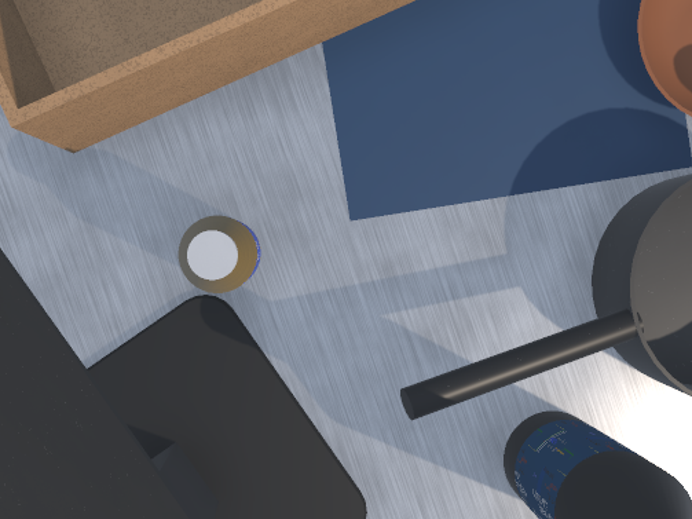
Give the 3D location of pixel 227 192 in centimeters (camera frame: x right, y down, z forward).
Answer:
(-8.9, -5.1, 76.2)

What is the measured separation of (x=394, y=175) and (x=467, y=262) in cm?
8.6

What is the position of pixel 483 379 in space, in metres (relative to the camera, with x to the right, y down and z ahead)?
(0.090, 0.078, 0.658)

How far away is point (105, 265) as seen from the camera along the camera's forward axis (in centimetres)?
75.8

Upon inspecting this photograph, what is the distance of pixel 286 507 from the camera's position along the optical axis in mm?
758

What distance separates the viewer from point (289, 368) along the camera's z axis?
2.515ft

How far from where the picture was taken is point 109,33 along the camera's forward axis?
0.752m

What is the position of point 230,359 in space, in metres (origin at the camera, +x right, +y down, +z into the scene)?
(-0.086, 0.075, 0.754)

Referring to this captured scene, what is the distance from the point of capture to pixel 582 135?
0.776 meters

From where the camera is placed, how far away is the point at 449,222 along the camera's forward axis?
77.2 cm

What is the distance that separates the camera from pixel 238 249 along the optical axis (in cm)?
63.3

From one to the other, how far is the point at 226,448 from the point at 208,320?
9.7cm

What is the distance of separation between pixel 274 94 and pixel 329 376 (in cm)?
21.7

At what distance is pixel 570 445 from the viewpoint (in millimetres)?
666

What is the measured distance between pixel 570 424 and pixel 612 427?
0.259 feet

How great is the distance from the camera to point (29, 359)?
518 millimetres
